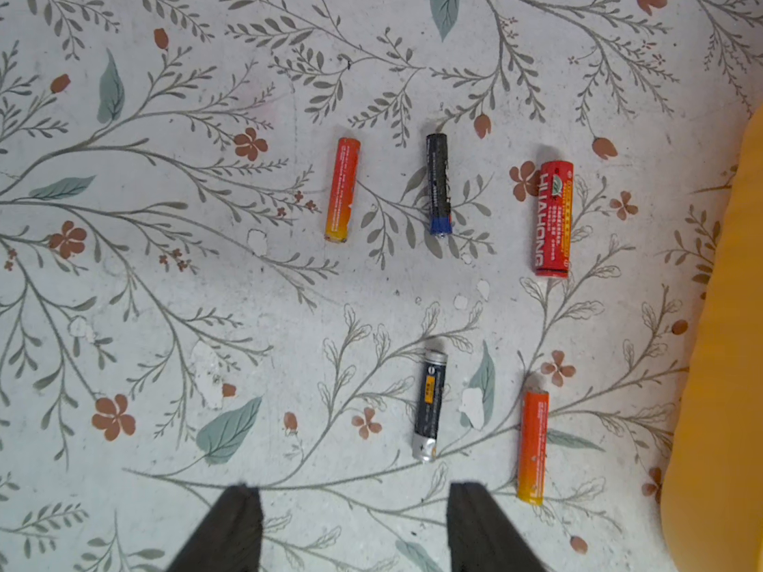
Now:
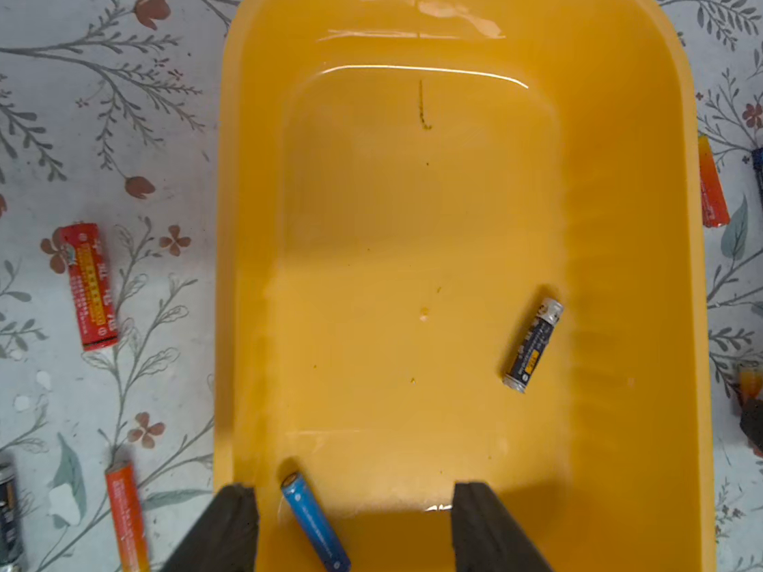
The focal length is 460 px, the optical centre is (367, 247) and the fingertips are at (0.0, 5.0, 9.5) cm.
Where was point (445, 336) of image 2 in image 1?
out of view
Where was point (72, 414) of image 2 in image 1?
[499, 328]
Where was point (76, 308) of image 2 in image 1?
[543, 235]
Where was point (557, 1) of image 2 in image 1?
out of view
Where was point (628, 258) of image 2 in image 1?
out of view
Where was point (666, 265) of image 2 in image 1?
out of view
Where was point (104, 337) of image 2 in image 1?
[564, 268]
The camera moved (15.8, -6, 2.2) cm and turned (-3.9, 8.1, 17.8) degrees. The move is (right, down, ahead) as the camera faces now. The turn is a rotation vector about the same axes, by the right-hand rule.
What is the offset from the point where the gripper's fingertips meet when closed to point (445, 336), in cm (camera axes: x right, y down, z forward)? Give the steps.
Same point in image 1: out of view, so can't triangulate
Estimated depth ~ 20.6 cm
Right of the camera ~ 3.5 cm
Down from the camera ~ 3.7 cm
Offset = (right, down, depth) - fingertips = (3.5, 3.7, 20.6) - (0.0, 5.0, 9.5) = (3.5, -1.3, 11.1) cm
Would the fingertips close on that exact spot? no
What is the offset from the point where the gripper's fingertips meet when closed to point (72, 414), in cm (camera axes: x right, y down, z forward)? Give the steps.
Same point in image 1: (499, 328)
Lens distortion: small
With the camera's turn undone = (499, 328) rotated by (3.9, -8.1, -17.8) degrees = (444, 262)
Parallax in x = 444 - 72 = 372 px
Pixels from centre = 444 - 367 = 77 px
Depth = (focal length * move right - pixels from centre * move ahead) / parallax = (460 * 15.8 - 77 * 2.2) / 372 = (7268 - 169.4) / 372 = 7098.6 / 372 = 19.1 cm
Right of the camera ~ -12.2 cm
Down from the camera ~ 6.5 cm
Offset = (right, down, depth) - fingertips = (-12.2, 6.5, 19.1) - (0.0, 5.0, 9.5) = (-12.2, 1.5, 9.6) cm
Would the fingertips close on that exact spot? no
